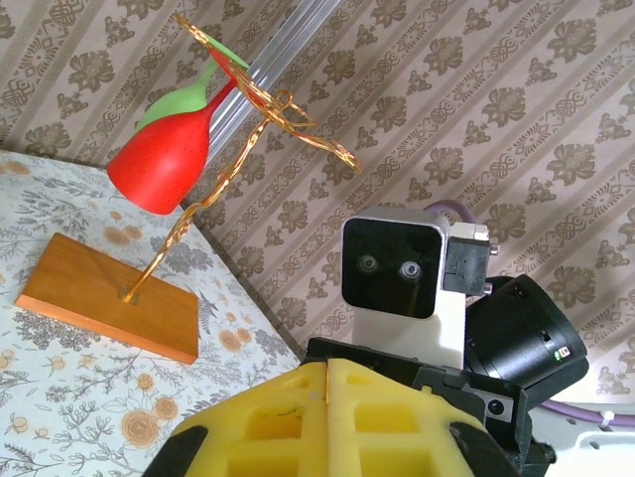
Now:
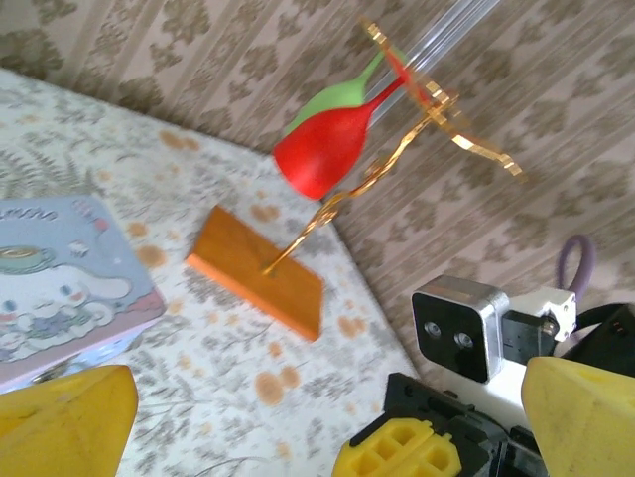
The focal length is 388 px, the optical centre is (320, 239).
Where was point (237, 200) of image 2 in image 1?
[85, 225]
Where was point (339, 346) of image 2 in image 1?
[223, 362]
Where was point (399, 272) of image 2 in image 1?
[280, 275]
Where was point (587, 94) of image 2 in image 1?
[420, 90]
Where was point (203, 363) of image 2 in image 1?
[49, 419]
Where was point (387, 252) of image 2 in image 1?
[266, 257]
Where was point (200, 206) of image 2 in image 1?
[35, 237]
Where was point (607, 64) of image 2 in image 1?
[432, 61]
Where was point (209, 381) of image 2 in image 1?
[58, 438]
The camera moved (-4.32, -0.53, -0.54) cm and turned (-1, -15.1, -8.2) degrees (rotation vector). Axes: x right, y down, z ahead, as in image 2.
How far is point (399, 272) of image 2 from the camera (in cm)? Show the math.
Match in image 1: (280, 275)
Lens distortion: small
Without the rotation = (280, 275) rotated by (1, 15.1, 8.2) degrees = (378, 270)
Parallax in x = 378 - 399 = -21 px
Pixels from centre = 378 - 320 = 58 px
Depth = (focal length × move right - pixels from centre × move ahead) / parallax = (388 × (-4.32) - 58 × (-0.54)) / (-21) = (-1676.16 - (-31.32)) / (-21) = -1644.84 / (-21) = 78.3 cm
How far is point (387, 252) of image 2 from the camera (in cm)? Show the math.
Match in image 1: (266, 257)
Lens distortion: small
Without the rotation = (266, 257) rotated by (1, 15.1, 8.2) degrees = (367, 250)
Parallax in x = 367 - 387 = -20 px
Pixels from centre = 367 - 320 = 47 px
Depth = (focal length × move right - pixels from centre × move ahead) / parallax = (388 × (-4.32) - 47 × (-0.54)) / (-20) = (-1676.16 - (-25.38)) / (-20) = -1650.78 / (-20) = 82.5 cm
